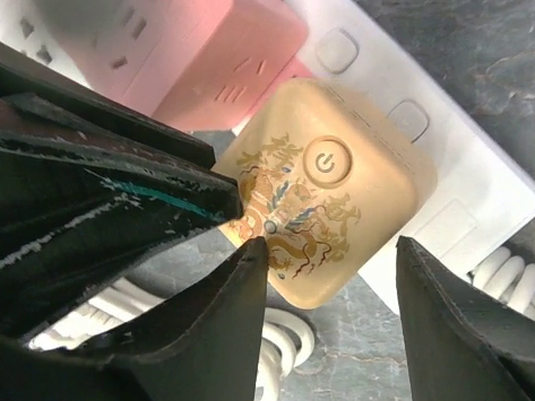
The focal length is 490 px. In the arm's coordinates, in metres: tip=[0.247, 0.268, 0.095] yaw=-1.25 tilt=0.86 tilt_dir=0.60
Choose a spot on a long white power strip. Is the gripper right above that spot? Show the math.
Long white power strip: pixel (484, 203)
Going straight down, the gripper lands at: (333, 247)
Offset right in the picture ~ 0.042 m
Offset up in the picture ~ 0.009 m
Picture right, in the arm's axes = (cos(yaw), sin(yaw)) = (cos(-1.25), sin(-1.25)) = (0.315, -0.949)
Picture up, in the arm's axes = (-sin(yaw), cos(yaw)) = (0.949, 0.315)
Move = offset right * picture right + offset up * picture up = 0.042 * (0.315, -0.949) + 0.009 * (0.949, 0.315) = (0.022, -0.037) m
Target = tip + move = (0.247, 0.268) + (0.022, -0.037) = (0.269, 0.231) m
Length of the move = sqrt(0.022**2 + (-0.037)**2) = 0.043 m
Lined up (within 0.02 m)? 0.043 >= 0.02, so no
